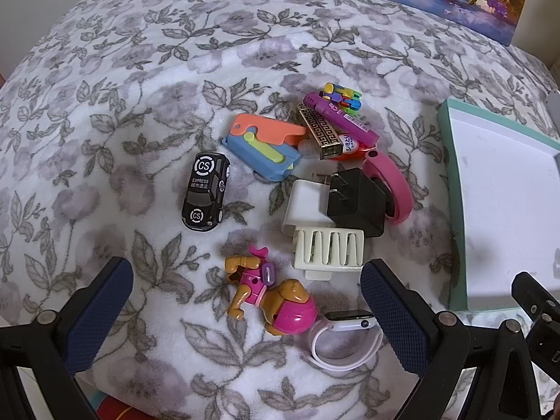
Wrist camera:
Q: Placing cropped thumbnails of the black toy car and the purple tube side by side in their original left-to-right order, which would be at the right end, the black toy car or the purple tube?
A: the purple tube
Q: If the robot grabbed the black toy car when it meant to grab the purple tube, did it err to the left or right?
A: left
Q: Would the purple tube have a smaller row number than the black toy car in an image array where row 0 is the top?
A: yes
